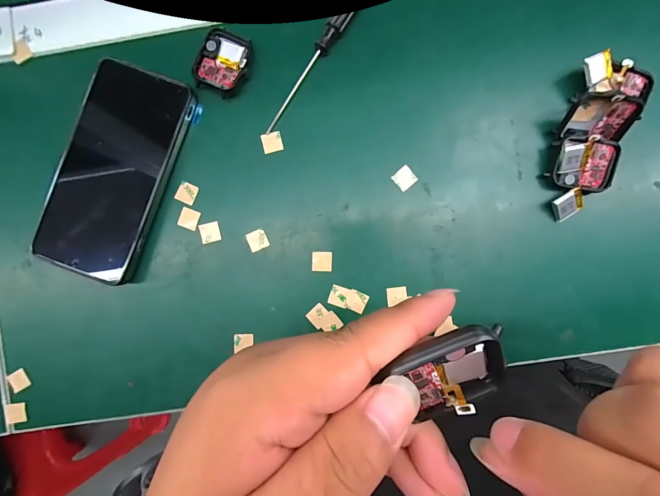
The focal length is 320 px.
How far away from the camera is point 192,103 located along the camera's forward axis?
24.8 cm

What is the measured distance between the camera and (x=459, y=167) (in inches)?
9.64

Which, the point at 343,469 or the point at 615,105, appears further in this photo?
the point at 615,105

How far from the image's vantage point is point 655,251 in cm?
24.1

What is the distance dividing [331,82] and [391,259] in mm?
145

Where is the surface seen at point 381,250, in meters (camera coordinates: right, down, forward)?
(0.040, 0.002, 0.248)

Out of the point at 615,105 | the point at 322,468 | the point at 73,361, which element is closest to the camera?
the point at 322,468

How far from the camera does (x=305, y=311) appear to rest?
0.815 feet

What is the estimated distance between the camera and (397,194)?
9.71 inches

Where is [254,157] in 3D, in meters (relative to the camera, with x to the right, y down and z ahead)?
(-0.060, -0.072, 0.251)

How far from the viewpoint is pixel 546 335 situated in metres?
0.242

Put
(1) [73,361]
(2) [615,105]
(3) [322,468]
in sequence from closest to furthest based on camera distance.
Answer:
(3) [322,468]
(2) [615,105]
(1) [73,361]

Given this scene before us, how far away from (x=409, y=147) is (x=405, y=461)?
20.6 cm

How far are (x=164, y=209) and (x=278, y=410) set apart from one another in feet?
0.690

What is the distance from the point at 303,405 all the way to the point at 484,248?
201mm

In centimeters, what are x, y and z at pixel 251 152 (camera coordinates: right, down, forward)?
(-6.2, -7.5, 25.1)

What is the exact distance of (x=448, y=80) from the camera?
9.66 inches

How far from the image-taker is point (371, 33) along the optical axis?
24.4 cm

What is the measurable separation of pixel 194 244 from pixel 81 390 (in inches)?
5.87

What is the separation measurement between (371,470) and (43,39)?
0.376m

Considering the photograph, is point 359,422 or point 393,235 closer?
point 359,422

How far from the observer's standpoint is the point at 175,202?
9.89 inches

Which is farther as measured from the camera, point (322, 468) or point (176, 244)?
point (176, 244)
